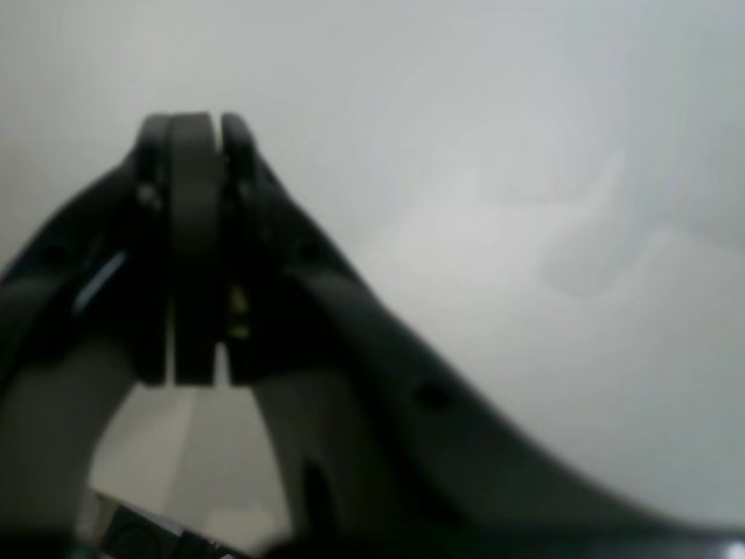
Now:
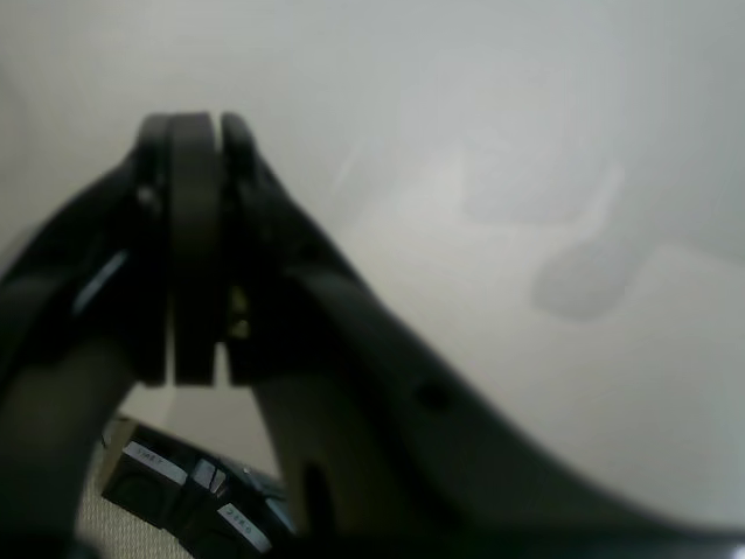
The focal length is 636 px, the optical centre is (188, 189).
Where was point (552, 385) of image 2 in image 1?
hidden
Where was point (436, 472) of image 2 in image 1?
on the gripper
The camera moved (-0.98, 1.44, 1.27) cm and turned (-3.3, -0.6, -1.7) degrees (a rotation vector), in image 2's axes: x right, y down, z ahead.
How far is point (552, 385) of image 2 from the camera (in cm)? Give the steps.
In image 1: hidden, so can't triangulate
Depth by eye ≈ 16.8 cm
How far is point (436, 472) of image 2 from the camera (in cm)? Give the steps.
In image 1: it moves with the camera, so can't triangulate
Depth by eye ≈ 5.3 cm
